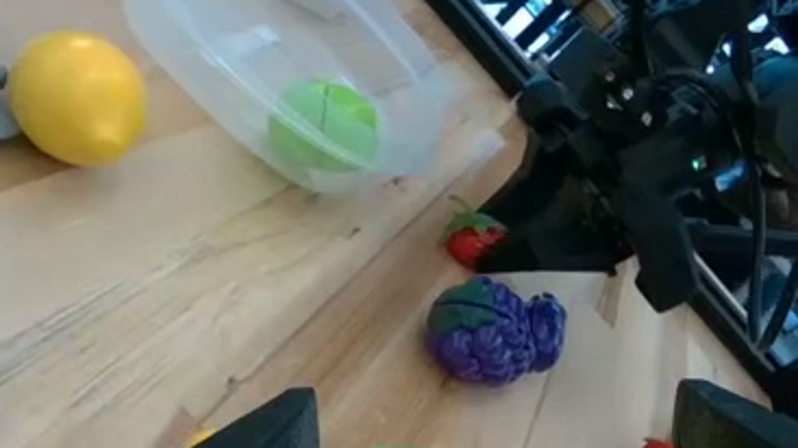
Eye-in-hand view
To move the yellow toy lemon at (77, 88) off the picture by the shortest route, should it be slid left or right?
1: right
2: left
2
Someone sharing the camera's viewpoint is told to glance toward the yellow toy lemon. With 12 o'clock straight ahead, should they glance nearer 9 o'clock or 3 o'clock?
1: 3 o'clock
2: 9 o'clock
2
